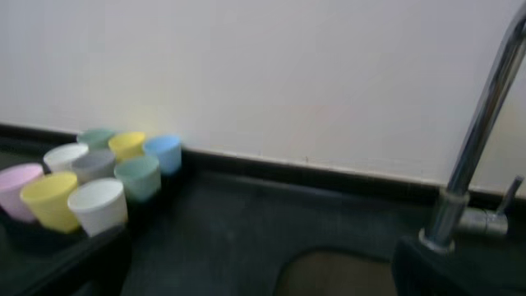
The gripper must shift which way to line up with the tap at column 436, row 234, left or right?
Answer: Right, I think.
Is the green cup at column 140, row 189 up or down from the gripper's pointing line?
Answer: The gripper should go down.
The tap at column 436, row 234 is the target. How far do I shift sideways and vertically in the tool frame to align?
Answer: The gripper should go 26.0 centimetres right and 23.1 centimetres down.
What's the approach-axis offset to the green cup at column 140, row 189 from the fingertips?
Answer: Roughly 30.2 centimetres.
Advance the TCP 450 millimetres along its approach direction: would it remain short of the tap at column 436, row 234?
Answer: No
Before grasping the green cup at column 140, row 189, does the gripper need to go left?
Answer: Yes
